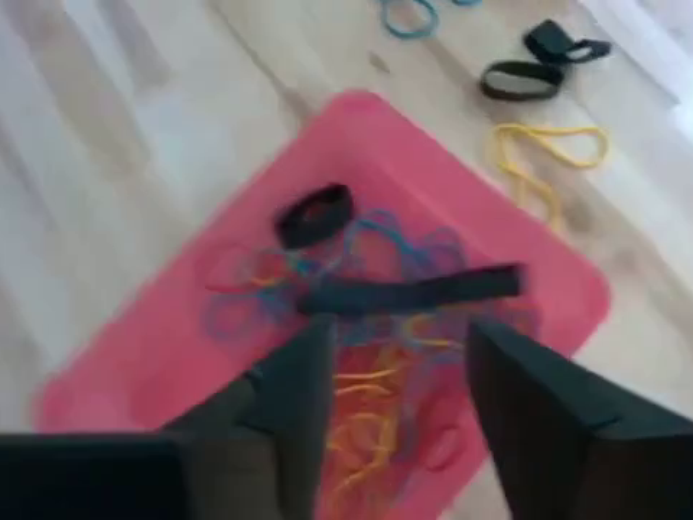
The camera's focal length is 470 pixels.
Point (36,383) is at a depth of 0.319 metres.
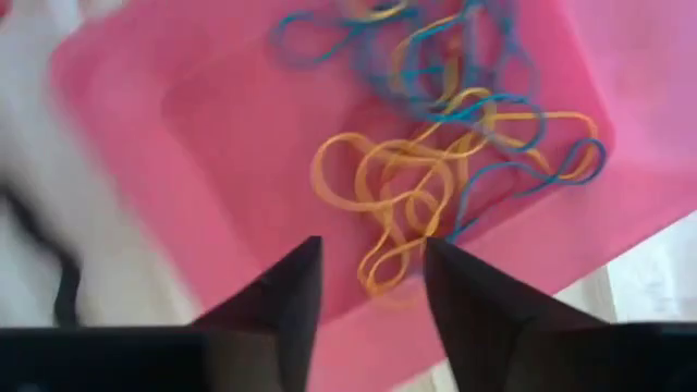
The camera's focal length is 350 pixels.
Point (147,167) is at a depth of 0.196 metres.
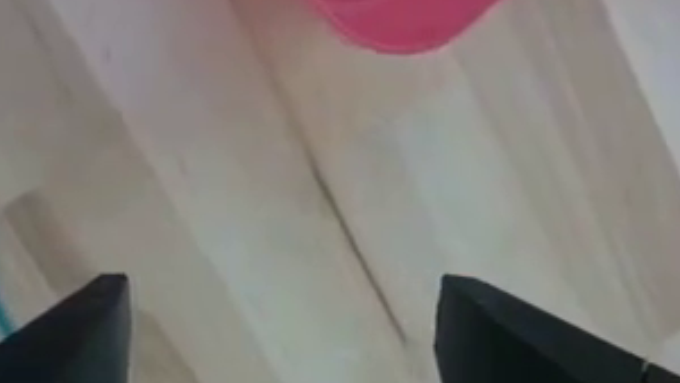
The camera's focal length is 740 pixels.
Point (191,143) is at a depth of 0.206 metres.
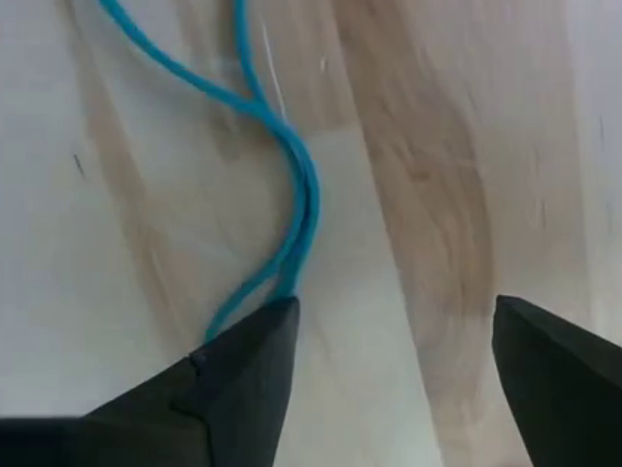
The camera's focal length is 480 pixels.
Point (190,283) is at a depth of 0.102 metres.
